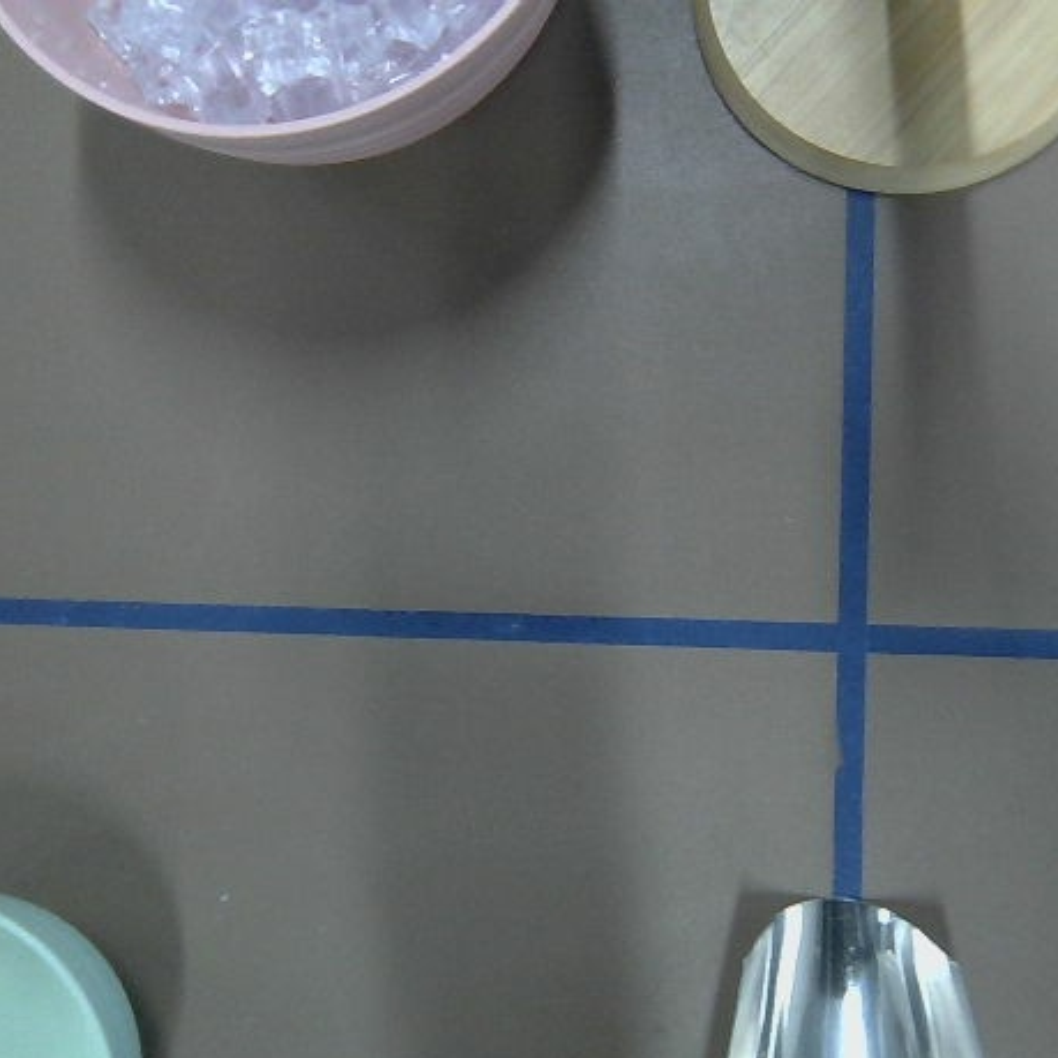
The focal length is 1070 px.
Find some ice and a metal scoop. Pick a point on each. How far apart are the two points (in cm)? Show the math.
Ice: at (203, 58), depth ~ 35.4 cm
Metal scoop: at (854, 1015), depth ~ 34.8 cm
Difference across the image ~ 38.2 cm
Depth difference = 35.4 - 34.8 = 0.6 cm
Total distance = sqrt(difference across the image**2 + depth difference**2) = sqrt(38.2**2 + 0.6**2) = 38.2 cm
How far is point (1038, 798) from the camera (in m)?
0.365
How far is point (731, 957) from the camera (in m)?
0.371
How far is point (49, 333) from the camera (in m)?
0.404
